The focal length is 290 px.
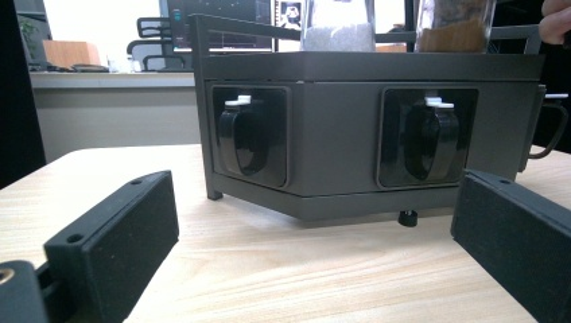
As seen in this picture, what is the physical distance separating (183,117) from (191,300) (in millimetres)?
1558

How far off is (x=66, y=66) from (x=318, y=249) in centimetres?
409.4

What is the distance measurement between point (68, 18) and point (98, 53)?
48.5 centimetres

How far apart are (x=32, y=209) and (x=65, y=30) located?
13.732 ft

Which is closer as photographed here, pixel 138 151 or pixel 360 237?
pixel 360 237

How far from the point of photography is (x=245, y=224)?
209 millimetres

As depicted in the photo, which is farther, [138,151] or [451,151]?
[138,151]

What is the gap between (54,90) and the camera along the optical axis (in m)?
1.355

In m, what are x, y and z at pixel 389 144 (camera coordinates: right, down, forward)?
(0.066, -0.011, 0.186)

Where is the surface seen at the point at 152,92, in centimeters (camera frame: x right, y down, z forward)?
(-68.3, -36.1, 150.1)

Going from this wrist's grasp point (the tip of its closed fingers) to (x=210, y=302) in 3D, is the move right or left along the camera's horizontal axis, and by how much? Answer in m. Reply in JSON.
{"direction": "left", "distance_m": 0.045}

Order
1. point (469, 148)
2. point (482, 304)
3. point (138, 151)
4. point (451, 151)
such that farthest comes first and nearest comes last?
point (138, 151) → point (469, 148) → point (451, 151) → point (482, 304)

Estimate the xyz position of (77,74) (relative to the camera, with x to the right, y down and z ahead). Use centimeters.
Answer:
(-95.4, -40.1, 133.0)

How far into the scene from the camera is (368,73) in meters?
0.174

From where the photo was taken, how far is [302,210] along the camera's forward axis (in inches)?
7.42

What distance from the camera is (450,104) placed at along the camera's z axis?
6.82 inches

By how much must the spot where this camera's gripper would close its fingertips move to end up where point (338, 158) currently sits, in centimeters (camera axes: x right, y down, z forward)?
(2.4, -1.0, 7.0)

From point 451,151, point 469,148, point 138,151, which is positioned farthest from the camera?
point 138,151

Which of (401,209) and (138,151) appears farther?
(138,151)

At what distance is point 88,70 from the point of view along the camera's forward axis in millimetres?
1456

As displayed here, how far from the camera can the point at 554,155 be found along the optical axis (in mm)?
383

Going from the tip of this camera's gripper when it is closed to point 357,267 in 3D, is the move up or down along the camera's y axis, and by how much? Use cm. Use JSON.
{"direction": "down", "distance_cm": 5.1}

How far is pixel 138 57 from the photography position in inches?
89.20

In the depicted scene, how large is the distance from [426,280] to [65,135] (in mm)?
1720

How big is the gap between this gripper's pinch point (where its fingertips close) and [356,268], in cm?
7.7

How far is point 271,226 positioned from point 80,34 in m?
4.167

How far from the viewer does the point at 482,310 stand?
0.437ft
